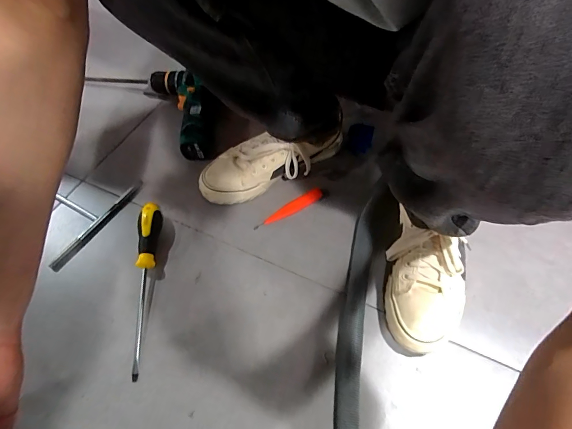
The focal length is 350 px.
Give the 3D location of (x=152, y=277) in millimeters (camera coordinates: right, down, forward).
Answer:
(-191, 90, 501)

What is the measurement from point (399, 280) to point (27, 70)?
0.440 m

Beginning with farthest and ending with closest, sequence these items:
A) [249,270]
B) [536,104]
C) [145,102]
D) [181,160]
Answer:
[145,102] → [181,160] → [249,270] → [536,104]

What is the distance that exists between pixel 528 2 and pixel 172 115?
0.668 meters

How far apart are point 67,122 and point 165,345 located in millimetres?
303

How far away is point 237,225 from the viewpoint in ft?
1.824

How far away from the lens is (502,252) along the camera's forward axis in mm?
535

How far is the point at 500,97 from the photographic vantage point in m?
0.141

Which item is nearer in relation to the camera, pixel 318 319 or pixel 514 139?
pixel 514 139

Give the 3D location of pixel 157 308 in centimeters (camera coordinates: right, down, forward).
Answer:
(-17.6, 12.9, 48.2)

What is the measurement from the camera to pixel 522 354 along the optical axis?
0.461 m

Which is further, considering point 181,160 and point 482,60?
point 181,160

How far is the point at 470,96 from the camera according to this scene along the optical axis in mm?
148

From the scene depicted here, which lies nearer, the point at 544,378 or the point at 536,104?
the point at 536,104

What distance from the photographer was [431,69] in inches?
6.57

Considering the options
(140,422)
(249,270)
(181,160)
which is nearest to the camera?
(140,422)

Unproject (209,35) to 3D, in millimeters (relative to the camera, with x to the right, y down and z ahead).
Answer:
(-62, -144, 282)

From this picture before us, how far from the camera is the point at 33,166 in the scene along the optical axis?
0.249 meters

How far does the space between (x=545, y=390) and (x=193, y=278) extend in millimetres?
425

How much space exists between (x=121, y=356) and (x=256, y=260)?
8.51 inches

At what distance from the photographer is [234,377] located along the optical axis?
43.7cm

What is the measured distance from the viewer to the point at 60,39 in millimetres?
260

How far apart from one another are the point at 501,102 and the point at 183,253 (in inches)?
18.51
